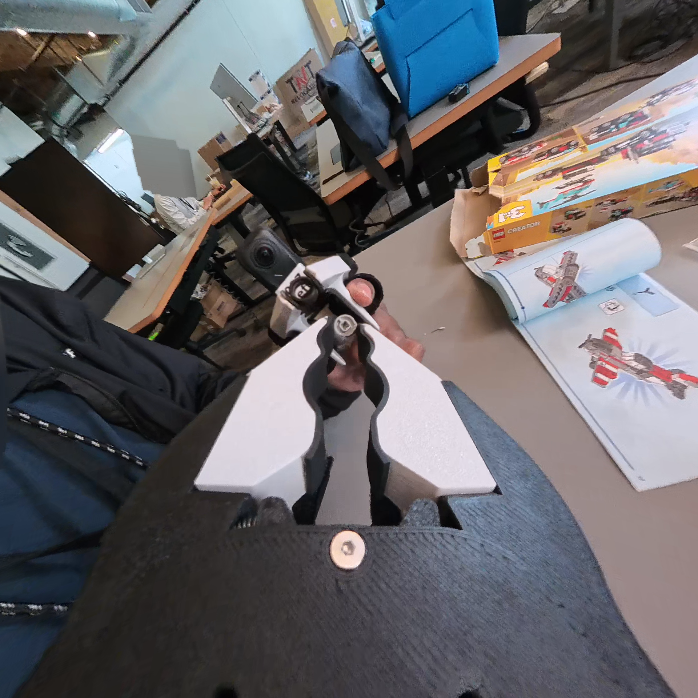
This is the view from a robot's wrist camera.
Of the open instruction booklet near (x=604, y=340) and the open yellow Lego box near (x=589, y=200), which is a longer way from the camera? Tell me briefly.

Probably the open yellow Lego box.

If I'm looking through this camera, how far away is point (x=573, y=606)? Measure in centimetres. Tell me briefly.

Around 4.8 cm.

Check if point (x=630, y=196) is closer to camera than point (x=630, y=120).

Yes

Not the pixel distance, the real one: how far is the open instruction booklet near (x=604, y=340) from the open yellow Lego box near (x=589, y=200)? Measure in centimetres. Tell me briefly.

17.5 cm or so.

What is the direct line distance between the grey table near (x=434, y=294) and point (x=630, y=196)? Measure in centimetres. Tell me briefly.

Roughly 23.7 cm.

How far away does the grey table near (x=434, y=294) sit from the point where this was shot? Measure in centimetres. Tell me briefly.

About 44.8 cm from the camera.

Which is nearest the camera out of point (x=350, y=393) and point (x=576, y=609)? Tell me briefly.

Going with point (x=576, y=609).

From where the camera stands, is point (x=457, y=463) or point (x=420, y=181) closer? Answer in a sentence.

Point (x=457, y=463) is the nearer one.

